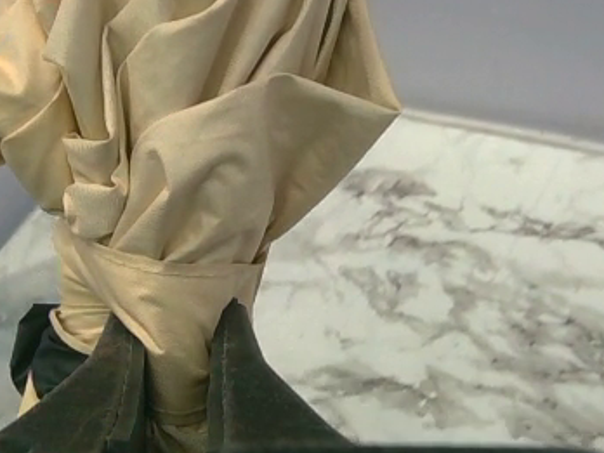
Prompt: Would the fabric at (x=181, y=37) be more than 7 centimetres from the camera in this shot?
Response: yes

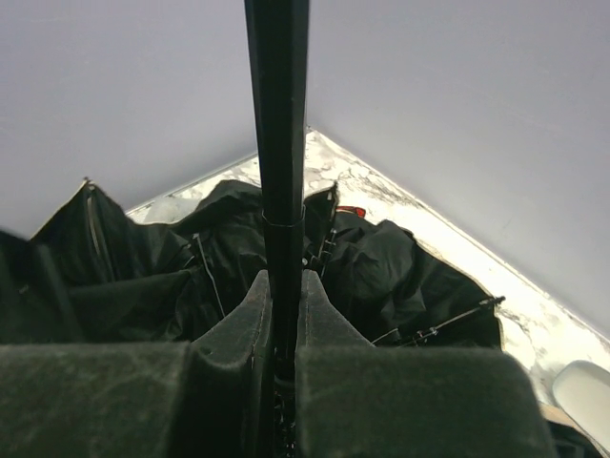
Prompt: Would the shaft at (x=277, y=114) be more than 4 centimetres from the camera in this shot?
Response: yes

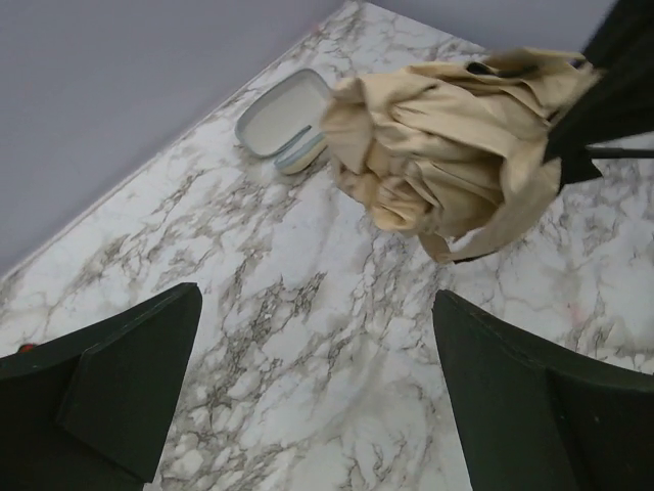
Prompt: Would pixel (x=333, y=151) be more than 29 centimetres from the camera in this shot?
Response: no

